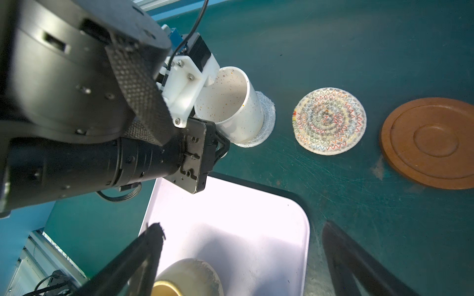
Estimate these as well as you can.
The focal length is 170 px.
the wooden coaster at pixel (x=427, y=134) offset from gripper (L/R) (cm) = right 24.5
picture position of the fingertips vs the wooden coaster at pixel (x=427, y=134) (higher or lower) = lower
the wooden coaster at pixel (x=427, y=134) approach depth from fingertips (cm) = 12.7
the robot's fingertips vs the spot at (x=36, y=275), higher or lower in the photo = higher
